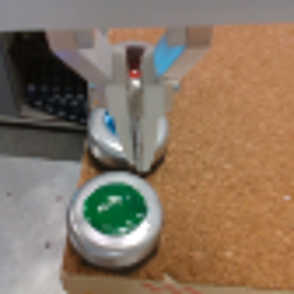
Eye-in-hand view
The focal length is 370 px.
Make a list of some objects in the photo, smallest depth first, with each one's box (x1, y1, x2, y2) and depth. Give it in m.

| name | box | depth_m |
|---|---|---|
| silver round tin | [66, 172, 161, 270] | 0.244 |
| silver round tin | [88, 108, 168, 168] | 0.282 |

